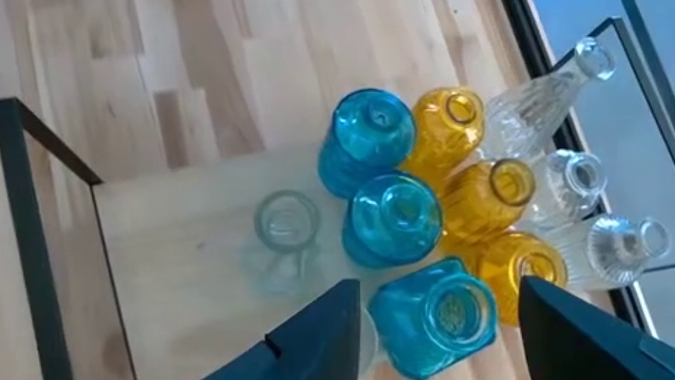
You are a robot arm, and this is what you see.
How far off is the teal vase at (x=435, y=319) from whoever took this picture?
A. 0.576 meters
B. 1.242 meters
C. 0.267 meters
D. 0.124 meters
C.

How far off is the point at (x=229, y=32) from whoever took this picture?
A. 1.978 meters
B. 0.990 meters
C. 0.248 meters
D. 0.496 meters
D.

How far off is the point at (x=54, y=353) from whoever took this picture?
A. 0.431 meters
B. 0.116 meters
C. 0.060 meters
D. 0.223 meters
D.

